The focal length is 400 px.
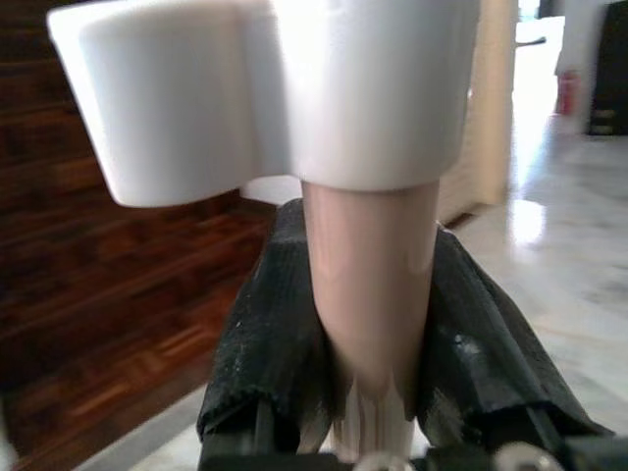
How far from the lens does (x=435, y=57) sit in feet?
0.216

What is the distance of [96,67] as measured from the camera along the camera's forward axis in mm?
70

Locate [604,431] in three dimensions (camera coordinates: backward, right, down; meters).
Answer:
(-0.084, 0.062, 0.043)

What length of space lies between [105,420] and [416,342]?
1.025 meters

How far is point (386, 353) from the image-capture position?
6.2cm

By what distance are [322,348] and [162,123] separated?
0.051 meters

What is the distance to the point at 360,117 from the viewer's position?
7.0 centimetres

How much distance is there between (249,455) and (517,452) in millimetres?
54

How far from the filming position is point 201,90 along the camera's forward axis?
2.88 inches

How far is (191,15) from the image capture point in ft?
0.220

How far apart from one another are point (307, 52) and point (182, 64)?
23 millimetres

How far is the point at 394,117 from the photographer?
0.070 meters

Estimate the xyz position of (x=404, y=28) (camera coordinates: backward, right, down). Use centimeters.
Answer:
(-6.2, 1.4, -3.2)

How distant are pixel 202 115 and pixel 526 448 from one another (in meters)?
0.089

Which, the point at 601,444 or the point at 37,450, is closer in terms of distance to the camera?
the point at 601,444

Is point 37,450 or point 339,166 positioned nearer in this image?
point 339,166

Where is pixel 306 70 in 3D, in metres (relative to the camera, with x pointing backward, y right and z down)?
(-0.070, -0.001, -0.028)

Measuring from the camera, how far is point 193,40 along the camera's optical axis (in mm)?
69

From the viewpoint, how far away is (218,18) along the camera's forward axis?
0.069 meters
